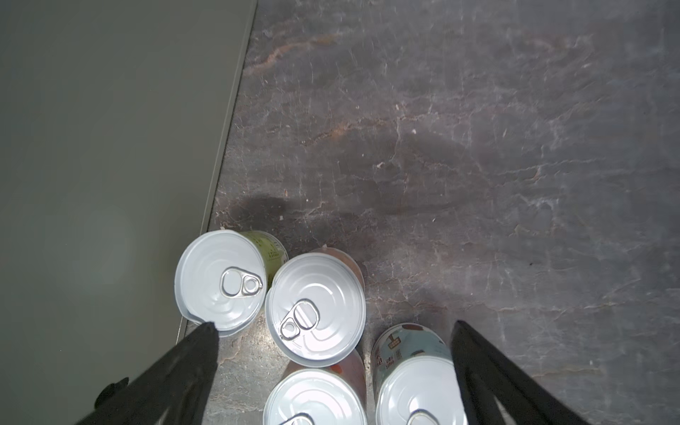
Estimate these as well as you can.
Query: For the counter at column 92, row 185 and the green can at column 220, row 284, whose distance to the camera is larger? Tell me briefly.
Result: Farther: the counter
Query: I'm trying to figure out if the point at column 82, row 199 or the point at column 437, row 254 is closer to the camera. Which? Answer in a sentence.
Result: The point at column 437, row 254 is in front.
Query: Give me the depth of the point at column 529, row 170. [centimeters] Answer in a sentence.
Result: The point at column 529, row 170 sits about 22.7 centimeters away.
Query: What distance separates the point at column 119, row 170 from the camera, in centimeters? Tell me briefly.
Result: Around 26.5 centimeters.
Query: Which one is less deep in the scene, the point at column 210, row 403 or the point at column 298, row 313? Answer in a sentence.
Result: The closer one is the point at column 298, row 313.
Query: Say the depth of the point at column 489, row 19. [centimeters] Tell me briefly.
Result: About 24.7 centimeters.
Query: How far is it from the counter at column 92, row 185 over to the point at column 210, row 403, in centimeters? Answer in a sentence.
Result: The distance is about 25.4 centimeters.
